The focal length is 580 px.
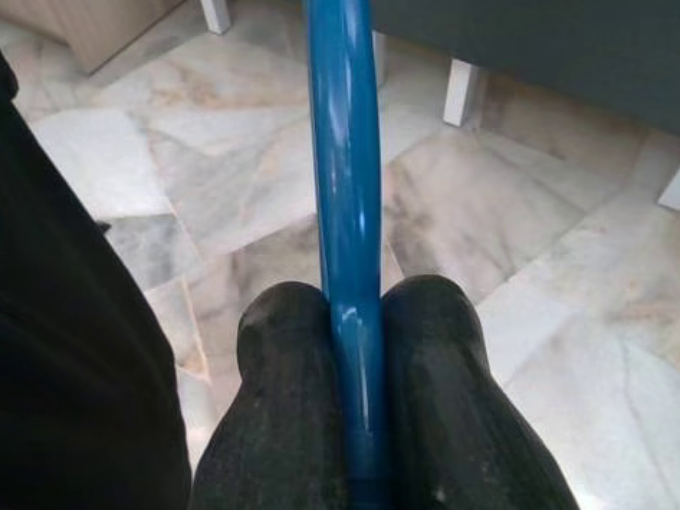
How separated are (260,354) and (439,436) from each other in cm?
2.8

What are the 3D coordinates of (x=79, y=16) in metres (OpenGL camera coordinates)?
(-0.527, 0.483, -1.162)

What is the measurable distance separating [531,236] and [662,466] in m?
0.387

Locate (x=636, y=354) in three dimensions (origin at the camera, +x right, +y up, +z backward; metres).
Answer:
(0.426, -0.144, -0.844)

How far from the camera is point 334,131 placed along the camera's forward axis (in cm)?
9.1

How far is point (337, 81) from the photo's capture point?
0.301 feet

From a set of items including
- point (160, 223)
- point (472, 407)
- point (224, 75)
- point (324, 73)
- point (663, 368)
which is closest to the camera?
point (472, 407)

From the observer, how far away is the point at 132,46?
1288mm

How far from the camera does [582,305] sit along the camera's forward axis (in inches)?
35.09

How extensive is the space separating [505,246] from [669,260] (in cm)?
25.0

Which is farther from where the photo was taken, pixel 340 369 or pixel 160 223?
pixel 160 223

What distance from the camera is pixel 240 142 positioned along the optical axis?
1.112 metres

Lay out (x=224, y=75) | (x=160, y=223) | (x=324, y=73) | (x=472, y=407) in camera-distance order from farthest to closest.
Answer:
(x=224, y=75) > (x=160, y=223) > (x=324, y=73) > (x=472, y=407)

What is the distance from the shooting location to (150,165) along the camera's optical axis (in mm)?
1085

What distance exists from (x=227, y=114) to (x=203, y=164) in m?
0.137

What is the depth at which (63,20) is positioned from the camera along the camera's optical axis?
3.741 ft

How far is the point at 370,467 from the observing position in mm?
73

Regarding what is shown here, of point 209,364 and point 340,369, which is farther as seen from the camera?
point 209,364

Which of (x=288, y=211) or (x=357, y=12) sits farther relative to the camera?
(x=288, y=211)

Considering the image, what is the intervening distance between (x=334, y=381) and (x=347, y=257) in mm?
21

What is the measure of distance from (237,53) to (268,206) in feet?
1.421

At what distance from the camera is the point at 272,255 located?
0.964m

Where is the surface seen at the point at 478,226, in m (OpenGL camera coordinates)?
(0.229, 0.047, -0.982)
